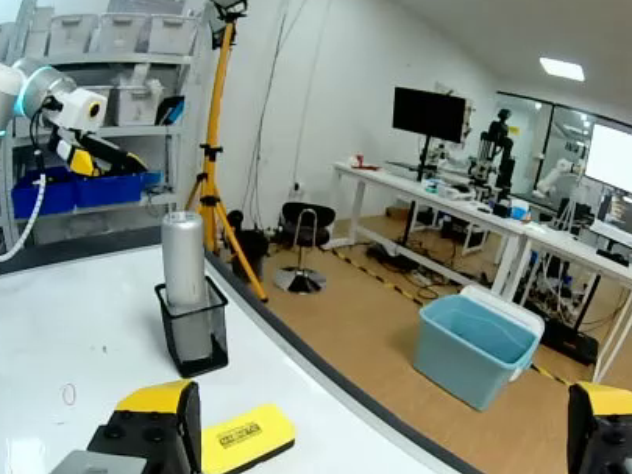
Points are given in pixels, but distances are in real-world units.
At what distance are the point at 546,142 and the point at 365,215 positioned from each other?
3541 millimetres

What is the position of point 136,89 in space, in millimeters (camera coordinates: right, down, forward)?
(-1058, -813, 1532)

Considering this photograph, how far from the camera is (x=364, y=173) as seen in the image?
2.393 metres

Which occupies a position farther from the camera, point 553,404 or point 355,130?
point 355,130

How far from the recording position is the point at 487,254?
3297mm

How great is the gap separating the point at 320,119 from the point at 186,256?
2.923 metres

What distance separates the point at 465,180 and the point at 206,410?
10.096ft

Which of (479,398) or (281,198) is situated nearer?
(479,398)

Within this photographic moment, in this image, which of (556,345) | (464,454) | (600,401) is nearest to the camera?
(600,401)

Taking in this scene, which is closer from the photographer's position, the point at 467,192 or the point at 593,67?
the point at 467,192

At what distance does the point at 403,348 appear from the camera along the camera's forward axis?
1.693m

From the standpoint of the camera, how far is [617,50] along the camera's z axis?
6.285 ft

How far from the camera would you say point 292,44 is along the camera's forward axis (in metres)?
2.549

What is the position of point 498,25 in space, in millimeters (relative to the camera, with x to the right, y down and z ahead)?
(1971, -2535, 2822)

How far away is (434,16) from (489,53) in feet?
4.267

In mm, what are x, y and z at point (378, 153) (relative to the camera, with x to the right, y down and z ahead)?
(696, -966, 3659)

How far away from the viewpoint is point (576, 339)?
1642mm

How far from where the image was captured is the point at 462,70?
4127 millimetres

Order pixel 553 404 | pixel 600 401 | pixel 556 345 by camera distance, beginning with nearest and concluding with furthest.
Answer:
pixel 600 401, pixel 553 404, pixel 556 345

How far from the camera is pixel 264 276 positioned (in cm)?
231.8

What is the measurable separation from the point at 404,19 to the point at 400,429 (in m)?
4.064

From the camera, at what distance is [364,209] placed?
13.014ft

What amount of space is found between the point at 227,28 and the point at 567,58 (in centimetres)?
397.2
